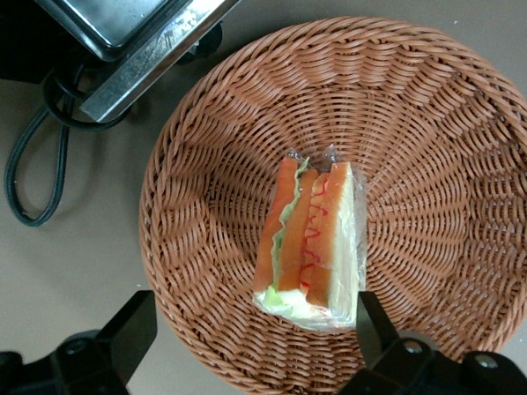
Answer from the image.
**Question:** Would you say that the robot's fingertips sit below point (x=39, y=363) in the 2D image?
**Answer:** No

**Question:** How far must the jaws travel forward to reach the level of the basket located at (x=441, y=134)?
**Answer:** 11.5 centimetres

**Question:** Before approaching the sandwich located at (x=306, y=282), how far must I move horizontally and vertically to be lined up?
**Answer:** Right by 2.3 centimetres, up by 0.6 centimetres

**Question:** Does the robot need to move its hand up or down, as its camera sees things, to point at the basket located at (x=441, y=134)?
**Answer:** Up

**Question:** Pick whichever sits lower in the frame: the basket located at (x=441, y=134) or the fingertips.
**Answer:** The fingertips

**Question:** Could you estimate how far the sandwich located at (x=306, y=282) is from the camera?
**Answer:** 16.7 centimetres

